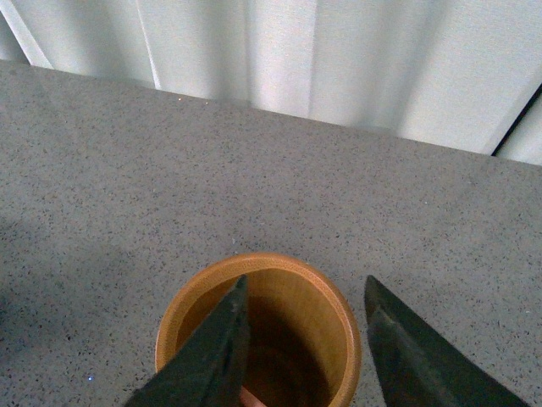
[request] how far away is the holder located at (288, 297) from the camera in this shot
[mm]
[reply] Approx. 175 millimeters
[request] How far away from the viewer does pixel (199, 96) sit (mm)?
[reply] Approx. 468 millimeters
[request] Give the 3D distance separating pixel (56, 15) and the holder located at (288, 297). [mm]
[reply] Approx. 484 millimeters
